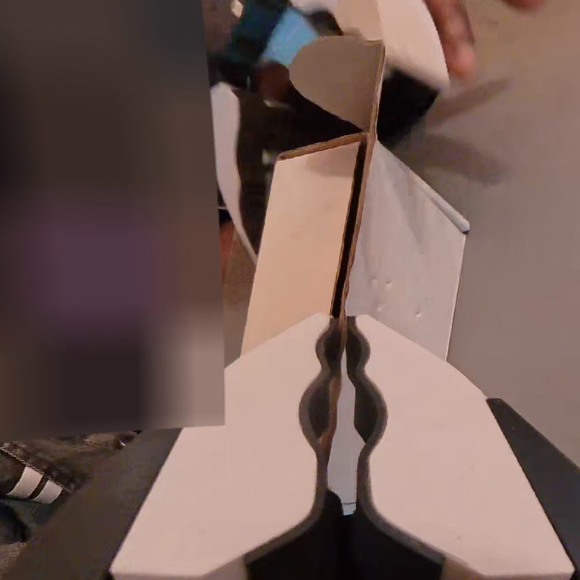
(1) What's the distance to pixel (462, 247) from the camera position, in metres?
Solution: 0.269
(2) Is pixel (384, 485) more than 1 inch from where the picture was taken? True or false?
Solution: True
